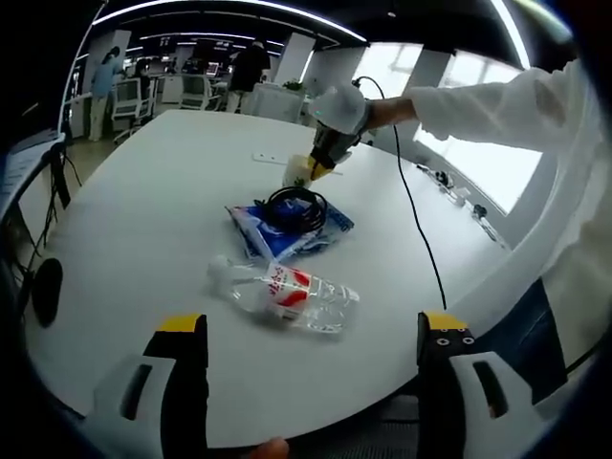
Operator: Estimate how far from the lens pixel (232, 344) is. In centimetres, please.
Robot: It's 17.6cm away.
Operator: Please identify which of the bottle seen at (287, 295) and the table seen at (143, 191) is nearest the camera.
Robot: The bottle, by the look of it.
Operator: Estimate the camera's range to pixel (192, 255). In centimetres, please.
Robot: Somewhere near 23.9cm.
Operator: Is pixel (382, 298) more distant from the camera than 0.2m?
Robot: Yes.
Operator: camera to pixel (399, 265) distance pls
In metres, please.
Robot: Around 0.375m.
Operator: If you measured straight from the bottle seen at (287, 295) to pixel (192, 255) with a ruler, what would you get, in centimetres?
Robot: It comes to 14.9cm.
